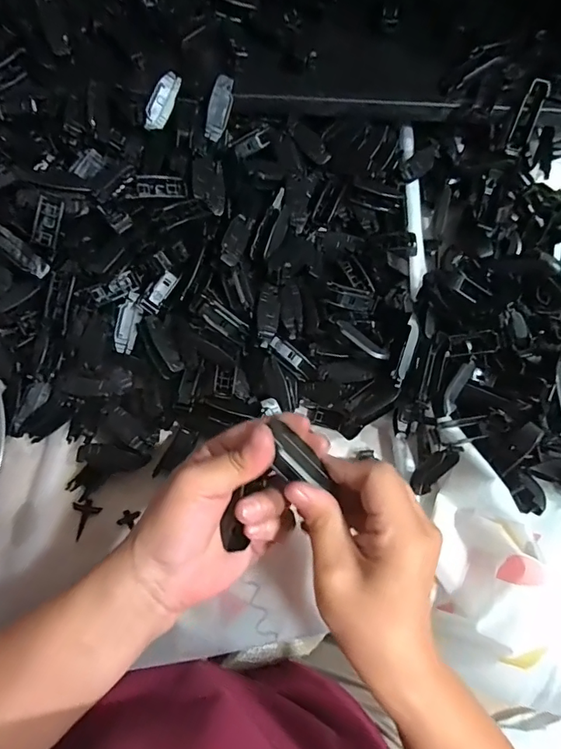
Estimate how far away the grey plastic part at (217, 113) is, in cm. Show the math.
Edges: (228, 76), (210, 140)
Actual span ≈ 5.6 cm
Span in the image = √((228 - 210)² + (140 - 76)²) = 66 px
Focal length ≈ 460 px
Distance from the camera = focal length × actual span / span in the image = 460 × 5.6 / 66 = 39.0 cm
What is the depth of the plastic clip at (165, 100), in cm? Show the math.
Edges: (174, 72), (148, 130)
Actual span ≈ 5.2 cm
Span in the image = √((174 - 148)² + (130 - 72)²) = 64 px
Distance from the camera = focal length × actual span / span in the image = 460 × 5.2 / 64 = 37.4 cm
